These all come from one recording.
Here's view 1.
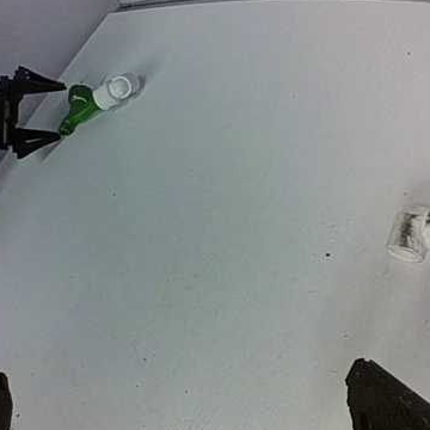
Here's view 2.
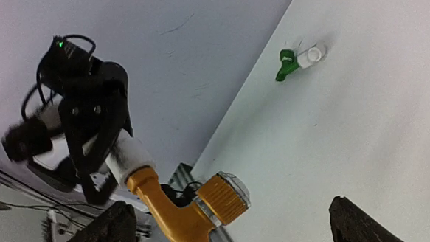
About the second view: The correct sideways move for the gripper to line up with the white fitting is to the left.
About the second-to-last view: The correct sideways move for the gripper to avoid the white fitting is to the left.
